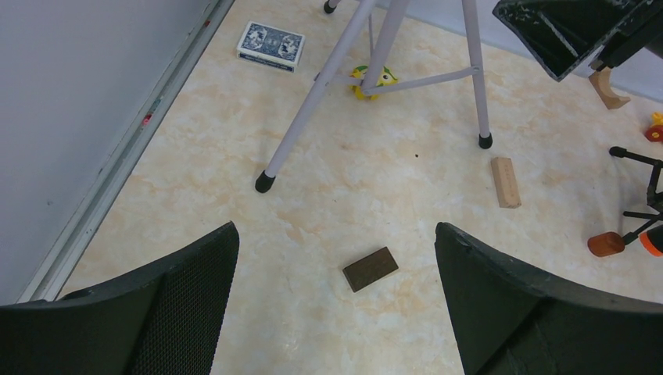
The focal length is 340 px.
**How far does point [355, 326] lie from the point of view of this shot? Give it in millimeters.**
378 millimeters

**How far does point [241, 300] lie from the point of view of this shot? Give it in millimeters.**
368 millimeters

**How far does point [275, 350] lie from the point of view of this shot? Give it in millimeters.**
355 millimeters

**How far does point [102, 129] lie from the point of view of this shot? Give it in millimeters.**
423 millimeters

**How far does point [291, 351] lie from the point of view of this shot? Give it in millimeters.**
357 millimeters

**How far does point [275, 263] lie from the point of view of this shot? Give it in millimeters.**
392 millimeters

